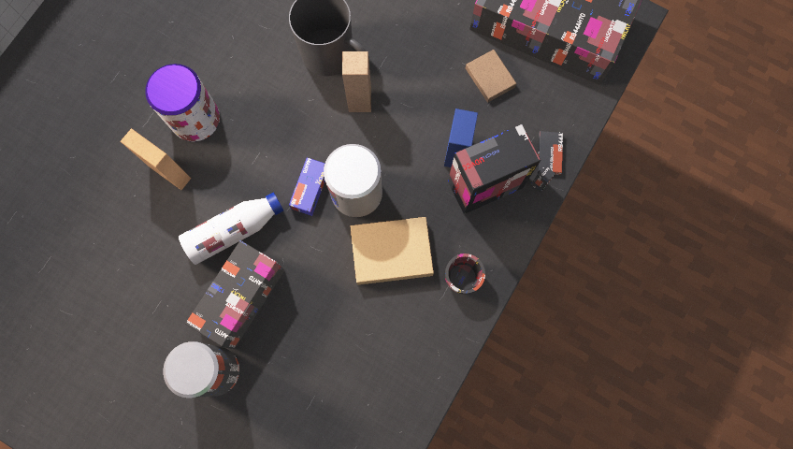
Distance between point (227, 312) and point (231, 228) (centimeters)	12.0
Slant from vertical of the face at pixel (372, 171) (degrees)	88
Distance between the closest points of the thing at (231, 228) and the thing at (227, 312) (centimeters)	1.4
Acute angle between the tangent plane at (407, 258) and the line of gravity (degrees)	90
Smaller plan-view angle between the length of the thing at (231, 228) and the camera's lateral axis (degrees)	29
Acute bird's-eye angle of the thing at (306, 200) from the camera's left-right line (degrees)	72
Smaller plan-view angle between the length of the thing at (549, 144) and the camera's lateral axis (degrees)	85
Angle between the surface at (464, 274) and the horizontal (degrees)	0
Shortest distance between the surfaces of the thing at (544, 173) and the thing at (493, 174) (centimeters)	1.3
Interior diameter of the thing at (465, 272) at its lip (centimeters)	4.6
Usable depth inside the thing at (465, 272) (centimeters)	3.6
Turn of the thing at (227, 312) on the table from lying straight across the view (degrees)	59
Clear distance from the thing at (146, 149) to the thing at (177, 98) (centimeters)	3.8
